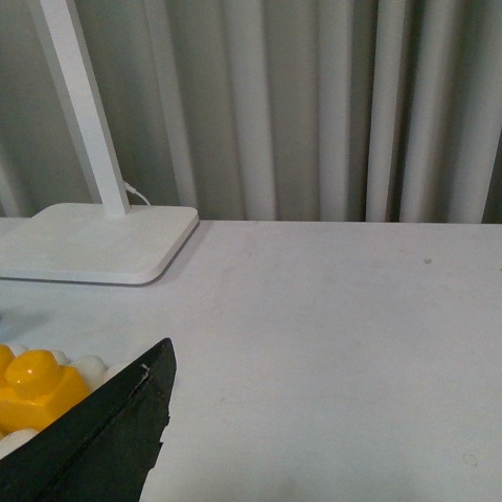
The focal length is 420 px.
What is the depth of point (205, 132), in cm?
54.5
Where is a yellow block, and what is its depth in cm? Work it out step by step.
Position in the image: (26, 391)
Edges: (29, 350), (29, 427)
Span in pixels = 427 - 350 = 77 px
Physical span ≈ 4.6 cm
Depth = focal length * physical span / span in pixels = 420 * 4.6 / 77 = 25.1 cm
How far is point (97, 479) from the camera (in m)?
0.069
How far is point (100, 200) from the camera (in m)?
0.576
